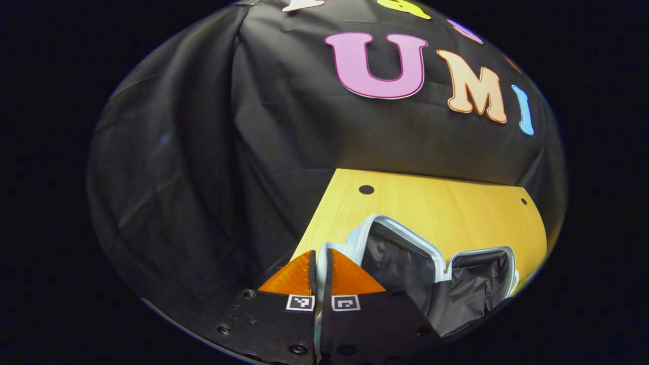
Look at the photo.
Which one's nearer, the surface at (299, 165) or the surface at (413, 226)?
The surface at (413, 226)
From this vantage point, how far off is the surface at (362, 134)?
52.9 cm
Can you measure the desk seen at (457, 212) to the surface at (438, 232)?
13.2 cm
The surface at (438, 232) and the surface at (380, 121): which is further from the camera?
The surface at (380, 121)
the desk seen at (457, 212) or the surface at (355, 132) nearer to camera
The desk seen at (457, 212)
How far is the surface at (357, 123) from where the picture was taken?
51.0 cm
